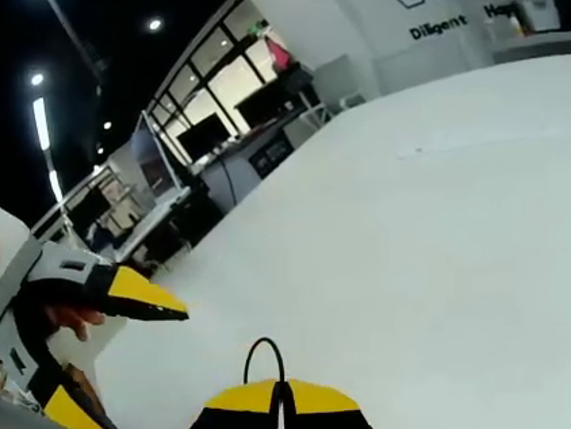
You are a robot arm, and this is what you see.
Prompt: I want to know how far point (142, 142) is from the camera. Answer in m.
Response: about 0.747 m

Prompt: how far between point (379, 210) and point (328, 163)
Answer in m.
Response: about 0.301 m

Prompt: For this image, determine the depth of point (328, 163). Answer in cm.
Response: about 62.7 cm

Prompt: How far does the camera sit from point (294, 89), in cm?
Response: about 230.9 cm

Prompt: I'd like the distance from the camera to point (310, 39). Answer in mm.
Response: about 2068 mm

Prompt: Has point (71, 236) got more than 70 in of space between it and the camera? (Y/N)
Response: Y

